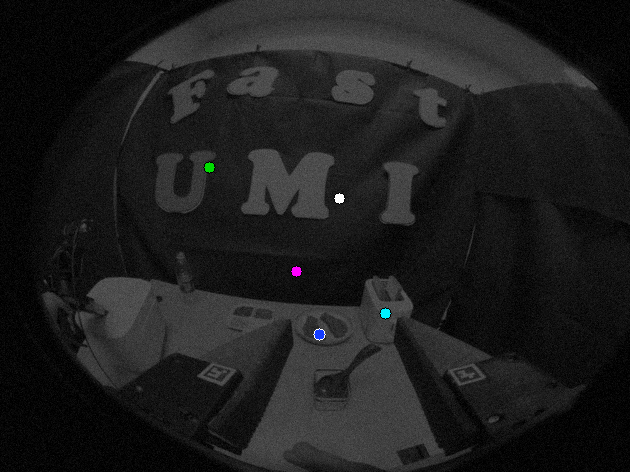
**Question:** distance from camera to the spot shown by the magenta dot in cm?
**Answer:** 89.0

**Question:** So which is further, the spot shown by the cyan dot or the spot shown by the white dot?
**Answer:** spot shown by the white dot

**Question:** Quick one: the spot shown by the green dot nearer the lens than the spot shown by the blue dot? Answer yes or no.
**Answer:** No

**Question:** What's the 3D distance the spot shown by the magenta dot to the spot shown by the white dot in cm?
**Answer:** 39.0

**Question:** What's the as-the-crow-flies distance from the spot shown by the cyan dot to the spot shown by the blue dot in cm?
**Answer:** 22.4

